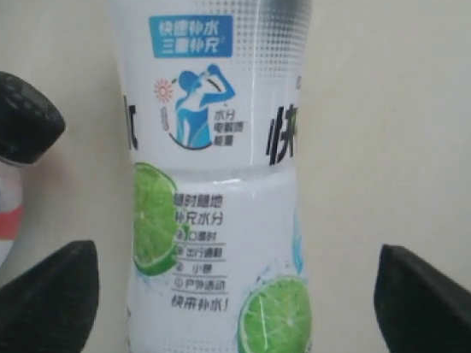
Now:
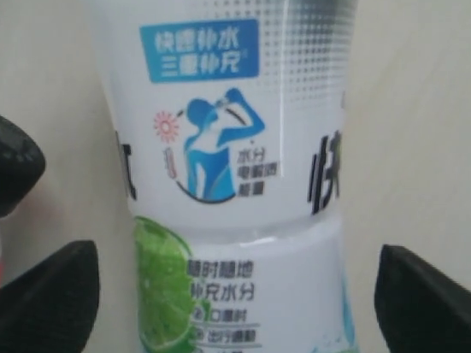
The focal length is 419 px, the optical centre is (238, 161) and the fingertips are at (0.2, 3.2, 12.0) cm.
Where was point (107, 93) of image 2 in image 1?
[119, 67]
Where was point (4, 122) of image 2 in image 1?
[35, 90]
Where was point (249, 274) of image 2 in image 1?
[219, 205]
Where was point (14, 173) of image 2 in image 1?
[42, 127]
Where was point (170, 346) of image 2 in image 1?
[157, 262]
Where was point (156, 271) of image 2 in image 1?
[149, 204]
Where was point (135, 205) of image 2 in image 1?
[136, 154]
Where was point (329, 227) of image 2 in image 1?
[284, 177]
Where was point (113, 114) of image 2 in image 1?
[123, 83]
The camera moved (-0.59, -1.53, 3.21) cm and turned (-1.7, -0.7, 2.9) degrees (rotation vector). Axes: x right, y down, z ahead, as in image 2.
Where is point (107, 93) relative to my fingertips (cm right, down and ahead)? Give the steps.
Match in image 1: (119, 67)
Lens distortion: small
With the camera's turn undone = (119, 67) rotated by (1.7, 0.7, -2.9) degrees = (119, 60)
Disparity in y = 60 - 93 = -33 px
Pixels from centre = 60 - 161 = -101 px
Depth = (focal length * move down - pixels from centre * move ahead) / disparity = (419 * (-1.53) - (-101) * 3.21) / (-33) = (-641.07 - (-324.21)) / (-33) = -316.86 / (-33) = 9.6 cm
Right of the camera = (x - centre x) * depth / focal length = (107 - 238) * 9.6 / 419 = -3.0 cm
Down from the camera = (y - centre y) * depth / focal length = (93 - 161) * 9.6 / 419 = -1.6 cm
From the fingertips = (right, down, depth) - fingertips = (-3.0, -1.6, 9.6) - (0.2, 3.2, 12.0) = (-3.2, -4.8, -2.4) cm
If I closed now, would that point be between the fingertips? no
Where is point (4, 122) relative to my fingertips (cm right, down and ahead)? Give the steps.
Match in image 1: (35, 90)
Lens distortion: small
With the camera's turn undone = (35, 90) rotated by (1.7, 0.7, -2.9) degrees = (37, 88)
Disparity in y = 88 - 122 = -34 px
Pixels from centre = 88 - 161 = -73 px
Depth = (focal length * move down - pixels from centre * move ahead) / disparity = (419 * (-1.53) - (-73) * 3.21) / (-34) = (-641.07 - (-234.33)) / (-34) = -406.74 / (-34) = 12.0 cm
Right of the camera = (x - centre x) * depth / focal length = (4 - 238) * 12.0 / 419 = -6.7 cm
Down from the camera = (y - centre y) * depth / focal length = (122 - 161) * 12.0 / 419 = -1.1 cm
From the fingertips = (right, down, depth) - fingertips = (-6.7, -1.1, 12.0) - (0.2, 3.2, 12.0) = (-6.9, -4.3, 0.0) cm
If I closed now, would that point be between the fingertips? no
